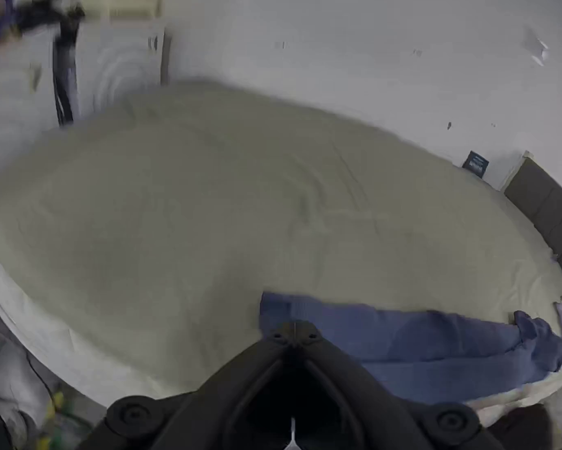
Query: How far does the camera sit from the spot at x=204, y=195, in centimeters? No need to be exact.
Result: The depth is 35 centimeters.
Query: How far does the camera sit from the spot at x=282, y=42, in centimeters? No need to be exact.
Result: The depth is 88 centimeters.
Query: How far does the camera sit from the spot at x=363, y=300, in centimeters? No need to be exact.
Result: The depth is 28 centimeters.
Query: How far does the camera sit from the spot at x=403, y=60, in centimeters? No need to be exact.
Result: The depth is 81 centimeters.
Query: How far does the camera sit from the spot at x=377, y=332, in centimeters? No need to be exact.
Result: The depth is 25 centimeters.
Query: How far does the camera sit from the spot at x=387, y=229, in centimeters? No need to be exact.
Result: The depth is 39 centimeters.
